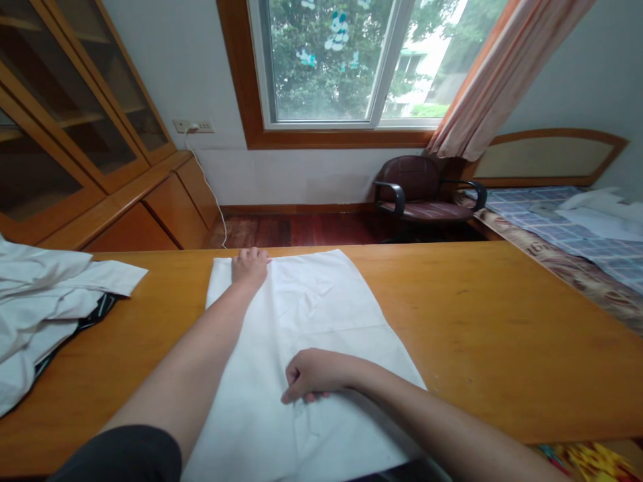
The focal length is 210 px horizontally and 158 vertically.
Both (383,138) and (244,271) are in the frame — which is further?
(383,138)

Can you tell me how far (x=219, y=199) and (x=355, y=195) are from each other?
114.5cm

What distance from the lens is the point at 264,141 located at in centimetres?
139.4

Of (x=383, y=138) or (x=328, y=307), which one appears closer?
(x=328, y=307)

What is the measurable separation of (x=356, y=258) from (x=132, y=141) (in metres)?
1.27

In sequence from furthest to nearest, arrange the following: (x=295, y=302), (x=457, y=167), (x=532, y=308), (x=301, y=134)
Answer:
(x=457, y=167)
(x=301, y=134)
(x=532, y=308)
(x=295, y=302)

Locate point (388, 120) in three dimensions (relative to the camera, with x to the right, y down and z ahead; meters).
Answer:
(0.438, -1.061, 1.441)

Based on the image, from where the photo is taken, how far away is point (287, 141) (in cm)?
142.3

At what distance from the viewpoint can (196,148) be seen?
134.4 centimetres

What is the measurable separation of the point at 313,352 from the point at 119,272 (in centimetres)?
49.3

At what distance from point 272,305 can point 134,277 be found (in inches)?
13.85

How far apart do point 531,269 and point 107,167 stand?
2.24 m

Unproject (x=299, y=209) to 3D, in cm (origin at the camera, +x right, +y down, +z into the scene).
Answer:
(-21.5, -39.2, 193.5)

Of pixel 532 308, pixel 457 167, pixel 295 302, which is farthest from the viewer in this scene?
pixel 457 167

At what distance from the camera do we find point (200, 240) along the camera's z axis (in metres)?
1.39

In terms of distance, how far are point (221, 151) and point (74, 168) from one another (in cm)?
92.3

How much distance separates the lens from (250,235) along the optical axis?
5.417 ft

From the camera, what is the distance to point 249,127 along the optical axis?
1.31 metres

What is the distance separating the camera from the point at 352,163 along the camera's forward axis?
1.62m

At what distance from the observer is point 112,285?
1.349 feet

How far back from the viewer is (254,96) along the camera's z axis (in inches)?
46.34

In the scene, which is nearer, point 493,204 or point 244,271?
point 244,271

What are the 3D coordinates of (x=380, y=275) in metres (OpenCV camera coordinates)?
(0.152, 0.122, 0.573)
